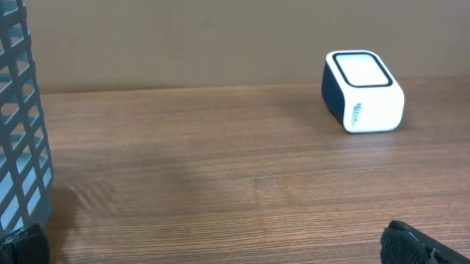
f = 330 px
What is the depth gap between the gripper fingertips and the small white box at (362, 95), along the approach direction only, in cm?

Still 35.2 cm.

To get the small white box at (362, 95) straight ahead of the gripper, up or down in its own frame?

Move the gripper down.

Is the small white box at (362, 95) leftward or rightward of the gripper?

Right for the small white box at (362, 95).

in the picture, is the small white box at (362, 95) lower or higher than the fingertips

The small white box at (362, 95) is higher in the picture.

